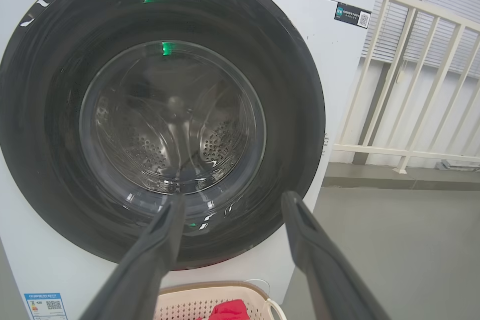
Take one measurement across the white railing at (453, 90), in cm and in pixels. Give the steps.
Physical size ~ 80.5 cm
Endpoints: (431, 158), (477, 23)
Size in pixels = sqrt((477 - 431)**2 + (158 - 23)**2) = 143 px
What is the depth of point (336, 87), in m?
0.382
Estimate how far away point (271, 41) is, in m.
0.336
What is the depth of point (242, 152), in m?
0.458
